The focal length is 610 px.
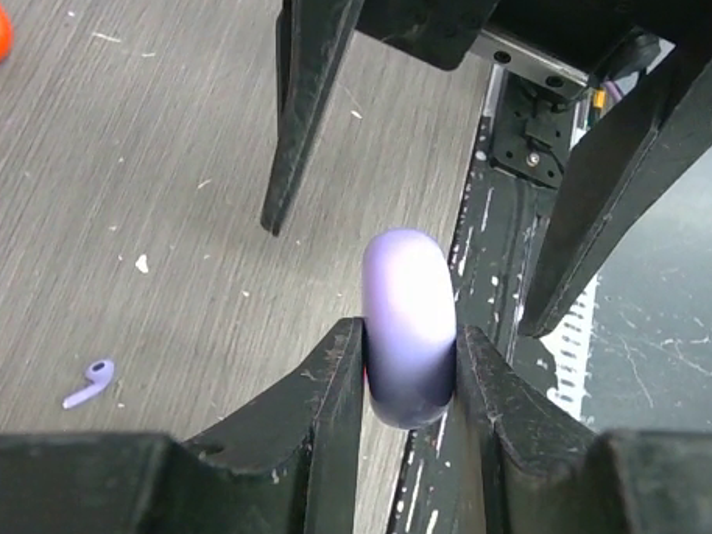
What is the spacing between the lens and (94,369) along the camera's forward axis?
0.344 meters

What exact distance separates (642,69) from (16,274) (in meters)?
0.418

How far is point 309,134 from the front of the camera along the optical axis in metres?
0.157

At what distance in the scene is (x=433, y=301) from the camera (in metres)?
0.132

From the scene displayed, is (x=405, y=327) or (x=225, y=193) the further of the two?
(x=225, y=193)

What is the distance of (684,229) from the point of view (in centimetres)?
52.6

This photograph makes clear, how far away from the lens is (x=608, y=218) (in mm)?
160

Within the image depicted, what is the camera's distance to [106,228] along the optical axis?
375 mm

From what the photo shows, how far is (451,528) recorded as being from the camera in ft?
1.280

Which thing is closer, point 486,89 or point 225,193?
point 225,193

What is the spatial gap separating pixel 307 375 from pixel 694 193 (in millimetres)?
550

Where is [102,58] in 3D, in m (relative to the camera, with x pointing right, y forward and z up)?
(-0.160, 0.402, 0.133)

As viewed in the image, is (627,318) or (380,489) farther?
(627,318)

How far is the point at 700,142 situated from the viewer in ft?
0.490

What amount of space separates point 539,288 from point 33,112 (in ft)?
1.085

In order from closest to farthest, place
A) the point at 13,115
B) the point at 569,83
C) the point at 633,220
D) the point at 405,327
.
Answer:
the point at 405,327 → the point at 633,220 → the point at 569,83 → the point at 13,115

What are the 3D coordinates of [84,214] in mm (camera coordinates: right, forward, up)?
(-158, 373, 31)

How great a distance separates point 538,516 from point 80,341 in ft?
1.141

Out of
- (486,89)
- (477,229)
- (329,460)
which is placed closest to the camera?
(329,460)

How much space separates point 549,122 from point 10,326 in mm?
408

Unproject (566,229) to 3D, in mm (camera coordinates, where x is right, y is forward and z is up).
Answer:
(64, 180, 11)

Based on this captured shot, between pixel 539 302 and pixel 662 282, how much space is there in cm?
38.3

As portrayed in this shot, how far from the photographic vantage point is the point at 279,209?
16.5 cm
